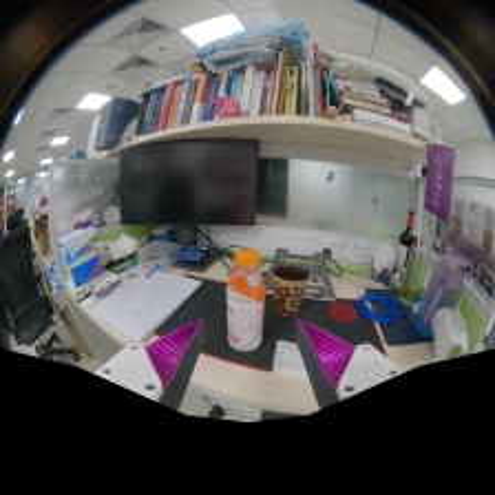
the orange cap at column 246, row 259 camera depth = 11.3in
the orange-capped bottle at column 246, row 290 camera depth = 11.4in
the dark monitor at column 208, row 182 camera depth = 25.5in
